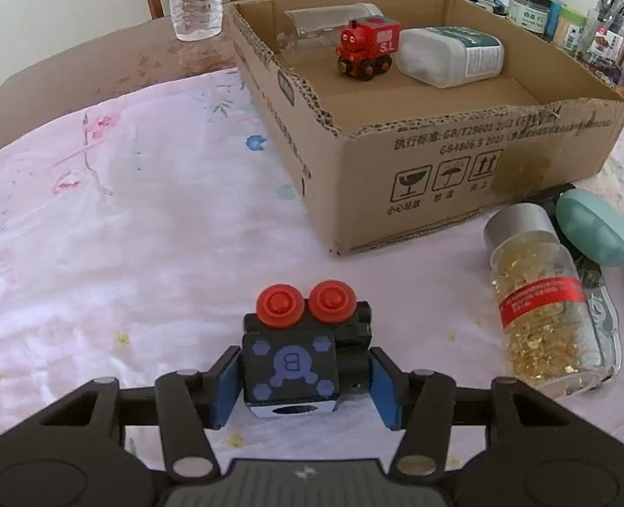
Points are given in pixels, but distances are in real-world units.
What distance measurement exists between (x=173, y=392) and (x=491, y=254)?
0.159 metres

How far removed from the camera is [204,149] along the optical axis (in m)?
0.252

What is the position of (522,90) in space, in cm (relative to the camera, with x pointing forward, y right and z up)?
(29.0, 19.6, 15.3)

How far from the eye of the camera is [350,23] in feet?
0.848

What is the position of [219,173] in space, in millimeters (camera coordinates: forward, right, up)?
(235, -59, 51)

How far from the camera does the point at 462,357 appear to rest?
0.163 meters

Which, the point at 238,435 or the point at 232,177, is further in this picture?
the point at 232,177

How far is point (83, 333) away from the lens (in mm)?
162

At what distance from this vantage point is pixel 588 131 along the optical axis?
191 millimetres

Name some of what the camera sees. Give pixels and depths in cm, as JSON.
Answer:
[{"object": "white bottle", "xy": [452, 55], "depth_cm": 25.1}, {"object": "cardboard box", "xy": [463, 162], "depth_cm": 17.0}, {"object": "black wooden toy train car", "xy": [304, 356], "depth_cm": 12.9}, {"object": "pink floral tablecloth", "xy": [80, 254], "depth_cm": 19.2}, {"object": "red toy locomotive", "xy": [368, 48], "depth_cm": 27.0}]

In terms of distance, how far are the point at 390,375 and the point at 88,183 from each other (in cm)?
23.4

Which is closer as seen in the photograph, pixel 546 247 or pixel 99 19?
pixel 546 247

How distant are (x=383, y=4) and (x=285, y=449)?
389 millimetres

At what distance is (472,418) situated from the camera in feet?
0.295

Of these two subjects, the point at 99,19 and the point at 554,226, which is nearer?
the point at 554,226

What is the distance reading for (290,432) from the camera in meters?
0.142

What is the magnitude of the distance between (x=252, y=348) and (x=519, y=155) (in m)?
0.170

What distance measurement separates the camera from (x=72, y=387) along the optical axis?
144 millimetres
